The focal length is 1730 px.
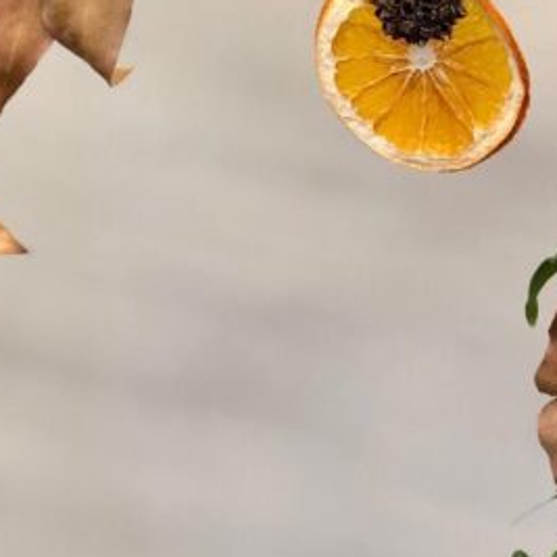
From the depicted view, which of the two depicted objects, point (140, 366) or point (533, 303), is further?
point (140, 366)

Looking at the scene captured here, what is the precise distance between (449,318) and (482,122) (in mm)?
363

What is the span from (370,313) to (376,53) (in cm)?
38

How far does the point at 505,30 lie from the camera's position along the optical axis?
77 cm

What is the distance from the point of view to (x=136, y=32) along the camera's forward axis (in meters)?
1.16

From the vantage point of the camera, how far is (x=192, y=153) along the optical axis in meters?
1.16

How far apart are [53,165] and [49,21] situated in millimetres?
396

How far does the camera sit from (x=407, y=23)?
30.0 inches

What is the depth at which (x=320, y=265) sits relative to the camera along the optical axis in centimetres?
115

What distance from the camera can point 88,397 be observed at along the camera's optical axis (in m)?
1.22

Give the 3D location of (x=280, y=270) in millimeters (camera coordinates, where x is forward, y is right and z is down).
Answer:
(1153, 1, -6)

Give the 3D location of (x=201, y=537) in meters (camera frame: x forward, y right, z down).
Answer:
(1.21, -0.05, 0.18)

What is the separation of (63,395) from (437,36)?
1.80 ft

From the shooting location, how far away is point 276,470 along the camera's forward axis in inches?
46.5

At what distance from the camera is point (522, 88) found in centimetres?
77

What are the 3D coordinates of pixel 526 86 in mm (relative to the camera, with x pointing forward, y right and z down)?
(770, 109, -85)

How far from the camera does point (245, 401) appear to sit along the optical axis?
1.18m

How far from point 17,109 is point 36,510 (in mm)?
290

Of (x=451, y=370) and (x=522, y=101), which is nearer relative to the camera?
(x=522, y=101)

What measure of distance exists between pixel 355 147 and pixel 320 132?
0.03 metres

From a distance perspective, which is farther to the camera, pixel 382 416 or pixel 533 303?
pixel 382 416
